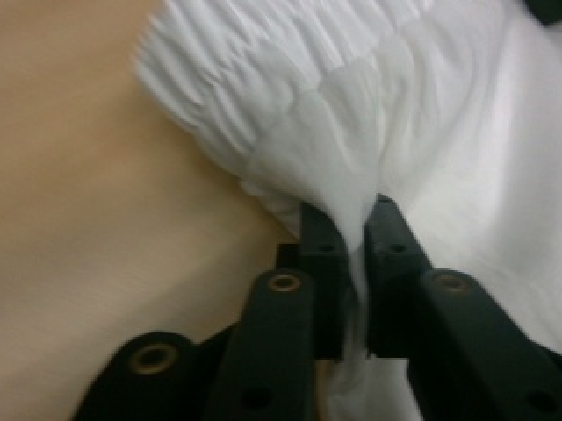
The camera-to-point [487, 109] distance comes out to 5.6 inches.
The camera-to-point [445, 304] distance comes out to 2.5 inches.
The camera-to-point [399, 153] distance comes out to 4.5 inches.
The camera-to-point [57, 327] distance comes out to 4.3 inches.
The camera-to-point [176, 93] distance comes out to 4.1 inches.
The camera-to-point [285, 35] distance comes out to 4.1 inches.
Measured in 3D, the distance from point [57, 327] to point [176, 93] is 2.8 inches.
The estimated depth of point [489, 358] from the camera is 2.0 inches.
